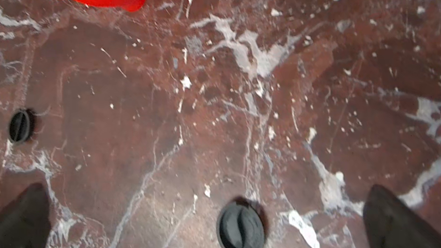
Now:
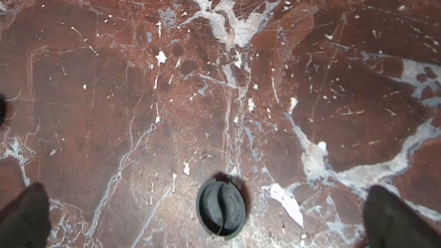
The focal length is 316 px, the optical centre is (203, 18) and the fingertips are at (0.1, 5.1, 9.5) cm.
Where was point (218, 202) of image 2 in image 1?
[237, 225]
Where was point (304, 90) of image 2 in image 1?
[323, 121]
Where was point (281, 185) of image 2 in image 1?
[299, 212]
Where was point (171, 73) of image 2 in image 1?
[195, 98]
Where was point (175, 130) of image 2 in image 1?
[197, 152]
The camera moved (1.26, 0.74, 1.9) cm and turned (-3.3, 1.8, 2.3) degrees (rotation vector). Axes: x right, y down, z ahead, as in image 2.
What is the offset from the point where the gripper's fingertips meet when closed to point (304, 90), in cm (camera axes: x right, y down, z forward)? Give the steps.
Same point in image 1: (323, 121)
Lens distortion: small
Without the rotation = (323, 121) rotated by (3.3, -1.8, -2.3) degrees = (313, 96)
Shift in x = 313 − 304 = 9 px, too small to triangulate
Depth ≈ 21.3 cm
Right of the camera ≈ 6.9 cm
Down from the camera ≈ 4.6 cm
From the fingertips = (right, down, depth) − fingertips = (6.9, 4.6, 21.3) − (0.1, 5.1, 9.5) = (6.8, -0.5, 11.8) cm
Between the fingers? no
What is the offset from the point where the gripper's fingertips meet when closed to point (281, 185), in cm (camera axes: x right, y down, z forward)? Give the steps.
Same point in image 1: (299, 212)
Lens distortion: small
Without the rotation = (299, 212) rotated by (3.3, -1.8, -2.3) degrees = (292, 183)
Shift in x = 292 − 281 = 11 px
Pixels from centre = 292 − 203 = 89 px
Depth = (focal length × move right − pixels from centre × move ahead) ÷ shift = (316 × 1.26 − 89 × 1.9) ÷ 11 = (398.16 − 169.1) ÷ 11 = 229.06 ÷ 11 = 20.8 cm
Right of the camera ≈ 5.2 cm
Down from the camera ≈ 10.3 cm
From the fingertips = (right, down, depth) − fingertips = (5.2, 10.3, 20.8) − (0.1, 5.1, 9.5) = (5.1, 5.2, 11.3) cm
Between the fingers? no
